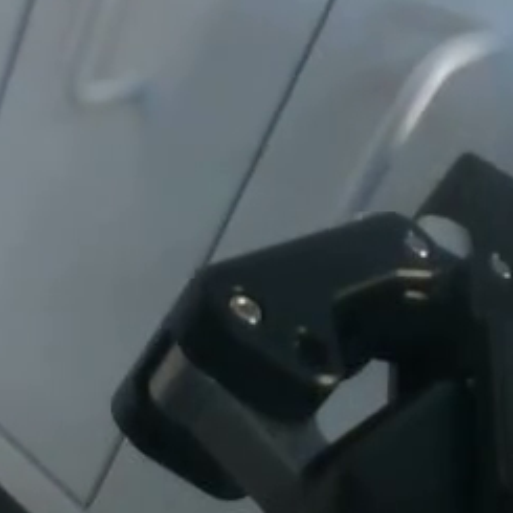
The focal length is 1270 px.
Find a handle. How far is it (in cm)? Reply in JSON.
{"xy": [474, 45], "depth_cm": 25.7}
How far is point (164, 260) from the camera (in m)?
0.332
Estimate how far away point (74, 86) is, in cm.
32.8
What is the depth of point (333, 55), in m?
0.281
